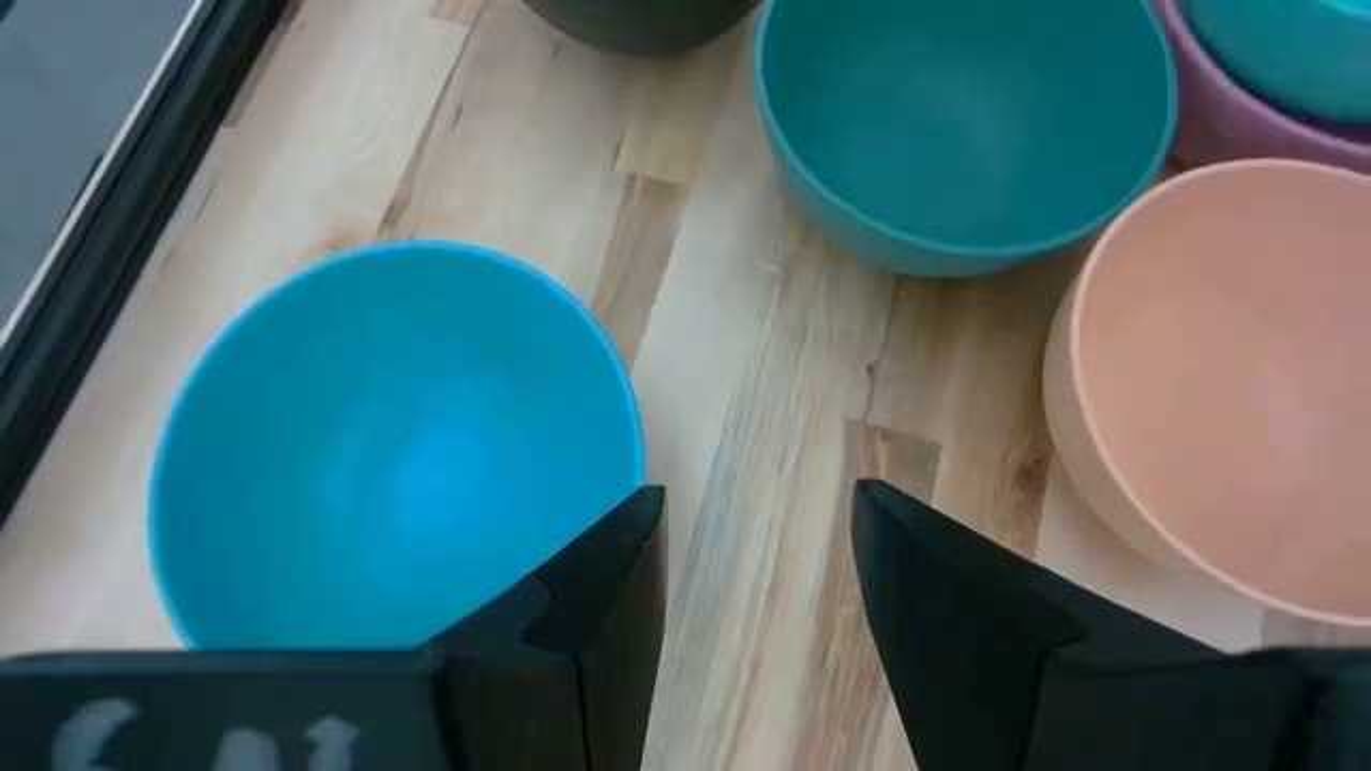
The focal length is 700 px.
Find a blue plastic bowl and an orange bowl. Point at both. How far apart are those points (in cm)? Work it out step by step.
Blue plastic bowl: pixel (401, 437), depth ~ 27.3 cm
Orange bowl: pixel (1207, 365), depth ~ 28.8 cm
Offset across the image ~ 33.2 cm
Depth offset = 28.8 - 27.3 = 1.5 cm
Distance = sqrt(offset across the image**2 + depth offset**2) = sqrt(33.2**2 + 1.5**2) = 33.2 cm
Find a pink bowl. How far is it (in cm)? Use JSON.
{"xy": [1230, 129], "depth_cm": 26.7}
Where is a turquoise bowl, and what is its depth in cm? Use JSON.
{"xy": [969, 118], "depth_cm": 31.2}
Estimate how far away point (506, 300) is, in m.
0.237
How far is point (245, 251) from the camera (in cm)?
31.0
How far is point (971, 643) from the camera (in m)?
0.069
